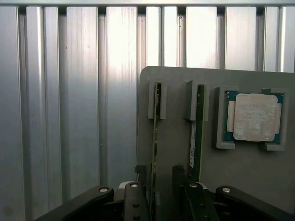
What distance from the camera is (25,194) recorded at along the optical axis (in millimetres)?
189

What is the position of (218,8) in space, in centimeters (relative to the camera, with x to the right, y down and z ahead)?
(7.2, -10.6, 18.2)

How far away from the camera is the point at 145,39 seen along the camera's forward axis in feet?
0.60

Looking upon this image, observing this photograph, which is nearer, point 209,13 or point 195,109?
point 195,109

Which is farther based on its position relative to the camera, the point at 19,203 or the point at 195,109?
the point at 19,203

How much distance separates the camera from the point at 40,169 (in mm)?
188

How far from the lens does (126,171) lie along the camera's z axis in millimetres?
186

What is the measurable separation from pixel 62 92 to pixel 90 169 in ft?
0.28

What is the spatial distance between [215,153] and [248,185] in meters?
0.05

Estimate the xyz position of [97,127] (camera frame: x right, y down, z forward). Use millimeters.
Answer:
(-51, 15, 186)

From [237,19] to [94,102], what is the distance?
0.547ft

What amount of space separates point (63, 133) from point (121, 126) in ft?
0.20

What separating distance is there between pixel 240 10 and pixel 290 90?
9.4 centimetres

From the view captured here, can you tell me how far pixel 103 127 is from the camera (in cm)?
18.7

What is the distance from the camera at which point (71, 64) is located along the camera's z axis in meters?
0.18

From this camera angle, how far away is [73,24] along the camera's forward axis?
182mm

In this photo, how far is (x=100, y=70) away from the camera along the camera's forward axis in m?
0.18

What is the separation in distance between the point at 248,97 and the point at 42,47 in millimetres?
206

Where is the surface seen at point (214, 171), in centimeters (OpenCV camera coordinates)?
(6.6, 5.9, 17.9)

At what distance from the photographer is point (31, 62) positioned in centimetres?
18.3

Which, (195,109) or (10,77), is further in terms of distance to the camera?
(10,77)
